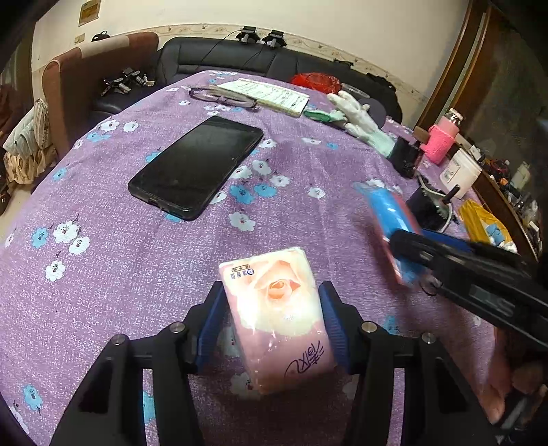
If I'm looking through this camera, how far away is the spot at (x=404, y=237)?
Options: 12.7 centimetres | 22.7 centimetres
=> 12.7 centimetres
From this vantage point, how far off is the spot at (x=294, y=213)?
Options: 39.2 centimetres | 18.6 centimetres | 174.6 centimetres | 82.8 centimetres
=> 18.6 centimetres
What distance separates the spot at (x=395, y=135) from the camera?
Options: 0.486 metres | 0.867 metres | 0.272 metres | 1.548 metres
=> 0.486 metres
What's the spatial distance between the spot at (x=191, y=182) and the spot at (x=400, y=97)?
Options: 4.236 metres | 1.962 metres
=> 1.962 metres
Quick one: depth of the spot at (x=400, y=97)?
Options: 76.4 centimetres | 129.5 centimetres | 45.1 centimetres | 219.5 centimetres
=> 129.5 centimetres
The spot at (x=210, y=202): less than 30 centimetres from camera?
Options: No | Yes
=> Yes
